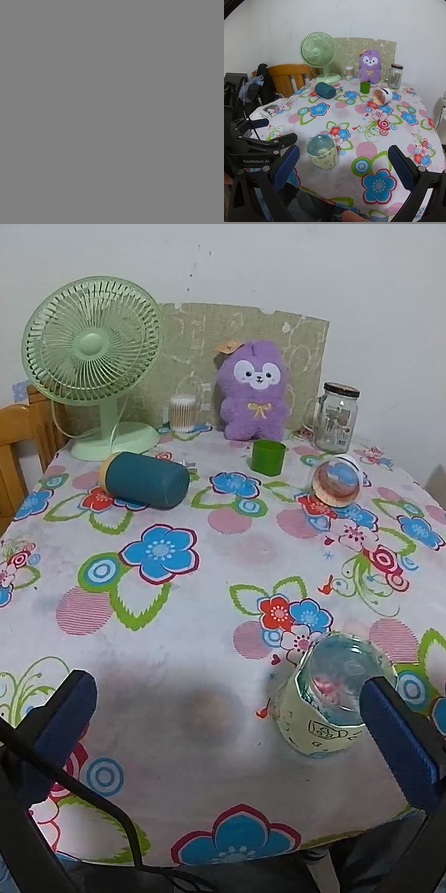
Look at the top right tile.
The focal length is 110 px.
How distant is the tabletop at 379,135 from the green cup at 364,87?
That's roughly 27.4 cm.
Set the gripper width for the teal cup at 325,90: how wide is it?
About 6.7 cm, judging by the image.
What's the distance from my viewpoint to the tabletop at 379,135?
31.1 cm, roughly.
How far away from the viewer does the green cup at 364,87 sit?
It's roughly 50.1 cm from the lens.
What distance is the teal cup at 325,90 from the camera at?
Close to 46.4 cm.
